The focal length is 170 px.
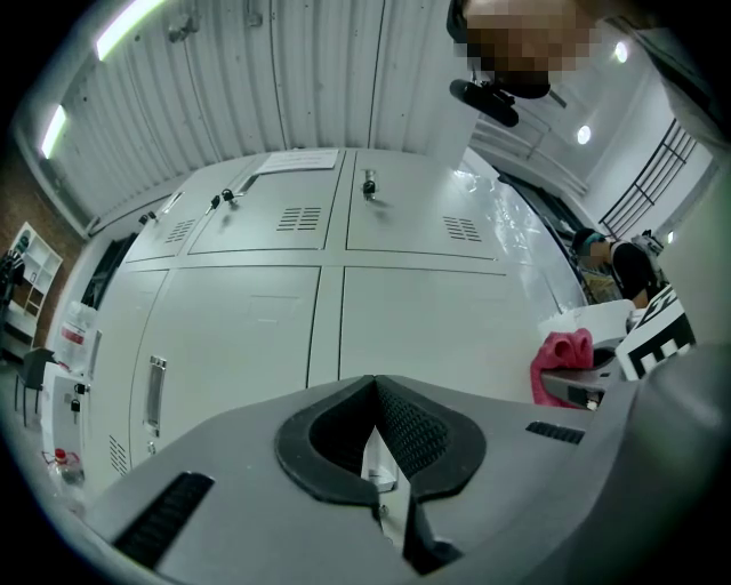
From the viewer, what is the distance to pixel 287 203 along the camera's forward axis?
28.7 cm

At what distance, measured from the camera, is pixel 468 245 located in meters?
0.268

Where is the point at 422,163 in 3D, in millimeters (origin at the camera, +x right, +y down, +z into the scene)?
(154, -370, 424)

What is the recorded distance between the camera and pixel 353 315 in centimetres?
19.3

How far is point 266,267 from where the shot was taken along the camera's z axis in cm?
21.5

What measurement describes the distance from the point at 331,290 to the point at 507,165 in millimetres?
4196

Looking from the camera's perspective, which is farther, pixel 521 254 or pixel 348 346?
pixel 521 254

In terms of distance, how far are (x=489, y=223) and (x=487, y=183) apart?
1.637 ft

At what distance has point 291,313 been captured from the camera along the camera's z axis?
18.8 centimetres

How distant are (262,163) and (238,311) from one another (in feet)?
1.512

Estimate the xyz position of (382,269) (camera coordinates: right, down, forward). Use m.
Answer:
(0.018, -0.029, 0.228)

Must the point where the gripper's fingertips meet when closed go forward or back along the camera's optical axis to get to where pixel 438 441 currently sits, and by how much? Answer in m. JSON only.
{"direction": "back", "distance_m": 0.058}

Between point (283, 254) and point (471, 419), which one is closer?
point (471, 419)

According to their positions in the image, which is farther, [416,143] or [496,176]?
[496,176]

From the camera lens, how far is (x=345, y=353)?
172 millimetres

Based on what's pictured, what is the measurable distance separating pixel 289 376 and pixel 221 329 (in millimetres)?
107

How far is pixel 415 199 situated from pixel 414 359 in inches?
11.80

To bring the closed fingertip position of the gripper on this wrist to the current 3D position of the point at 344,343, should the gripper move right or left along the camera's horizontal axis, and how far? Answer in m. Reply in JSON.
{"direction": "left", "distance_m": 0.034}

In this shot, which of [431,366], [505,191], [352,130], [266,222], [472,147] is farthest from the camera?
[472,147]

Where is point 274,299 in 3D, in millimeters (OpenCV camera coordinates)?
(-114, 11, 194)

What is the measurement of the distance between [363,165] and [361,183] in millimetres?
104

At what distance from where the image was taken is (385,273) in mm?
225

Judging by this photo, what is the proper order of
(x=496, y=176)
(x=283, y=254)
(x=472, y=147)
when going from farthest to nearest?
(x=472, y=147) → (x=496, y=176) → (x=283, y=254)

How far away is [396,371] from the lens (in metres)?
0.166

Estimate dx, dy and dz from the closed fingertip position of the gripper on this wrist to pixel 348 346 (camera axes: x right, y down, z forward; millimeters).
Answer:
(-29, 5, 66)

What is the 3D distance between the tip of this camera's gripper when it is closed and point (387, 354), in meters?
0.067

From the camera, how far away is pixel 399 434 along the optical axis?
0.076 metres
